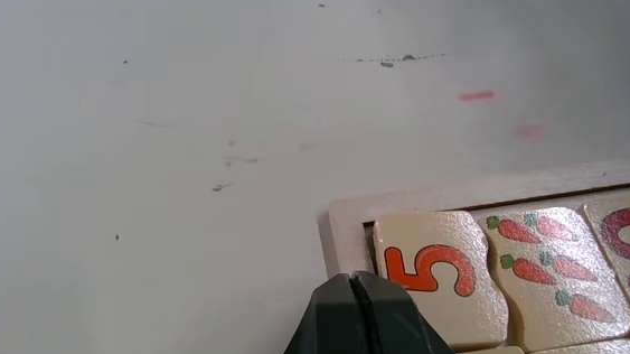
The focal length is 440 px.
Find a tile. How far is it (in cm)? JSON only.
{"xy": [434, 252], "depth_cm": 11.2}
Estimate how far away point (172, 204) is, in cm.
12.3
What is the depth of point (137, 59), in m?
0.151
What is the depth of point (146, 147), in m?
0.132
